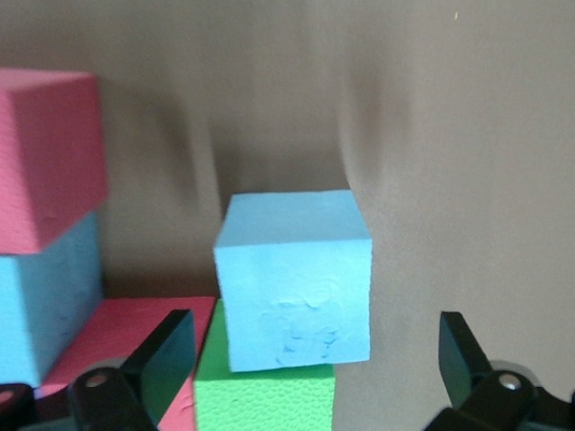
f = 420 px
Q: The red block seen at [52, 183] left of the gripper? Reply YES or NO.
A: YES.
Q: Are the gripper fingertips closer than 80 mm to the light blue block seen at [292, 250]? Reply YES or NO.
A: YES.
